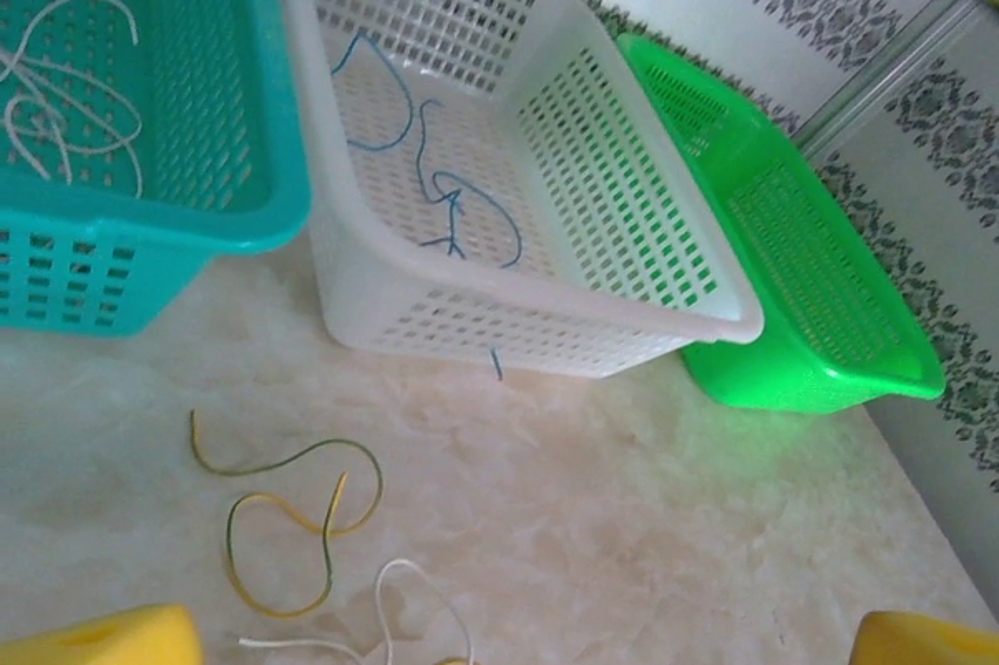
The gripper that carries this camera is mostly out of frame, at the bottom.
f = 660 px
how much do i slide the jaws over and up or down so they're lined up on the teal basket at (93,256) 13.5 cm to the left, 2.5 cm up
